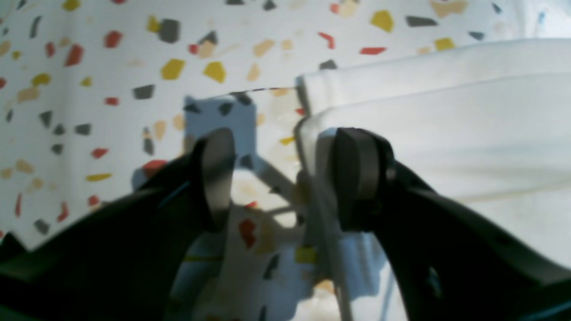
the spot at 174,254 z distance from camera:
3 in
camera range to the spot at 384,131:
5 in
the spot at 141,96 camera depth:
5 in
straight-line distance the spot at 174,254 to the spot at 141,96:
4 in
